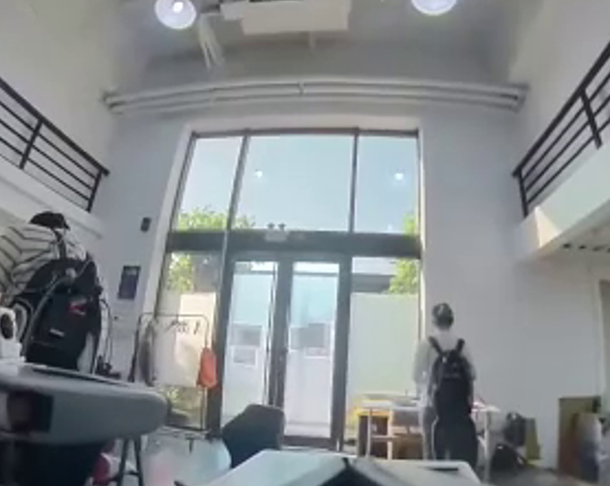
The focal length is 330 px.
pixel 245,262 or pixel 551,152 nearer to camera Pixel 551,152 is nearer the lens.
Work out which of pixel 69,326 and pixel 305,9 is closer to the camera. Going with pixel 69,326.
